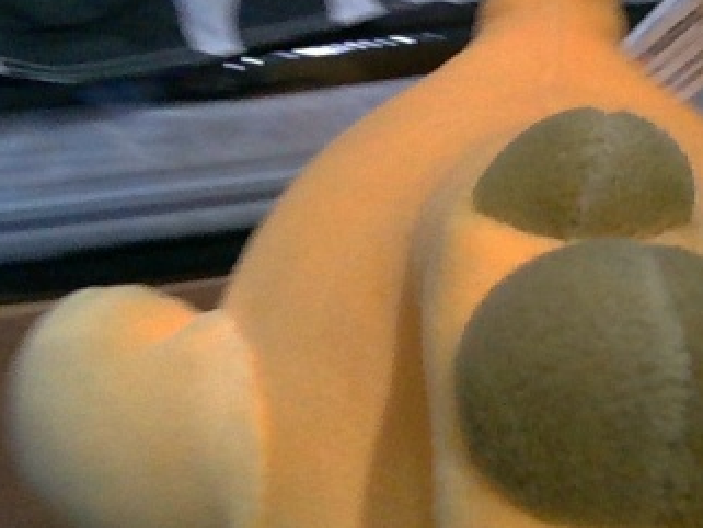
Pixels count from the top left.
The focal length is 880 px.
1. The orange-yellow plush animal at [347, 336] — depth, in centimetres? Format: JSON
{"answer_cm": 12.7}
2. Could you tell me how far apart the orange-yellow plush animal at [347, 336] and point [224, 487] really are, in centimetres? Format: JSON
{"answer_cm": 2.8}
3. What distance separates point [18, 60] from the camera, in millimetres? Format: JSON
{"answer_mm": 252}
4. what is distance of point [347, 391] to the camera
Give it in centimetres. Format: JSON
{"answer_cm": 12.5}
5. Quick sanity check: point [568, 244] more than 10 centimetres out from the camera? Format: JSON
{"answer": false}
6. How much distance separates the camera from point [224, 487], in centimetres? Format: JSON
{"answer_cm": 13.2}
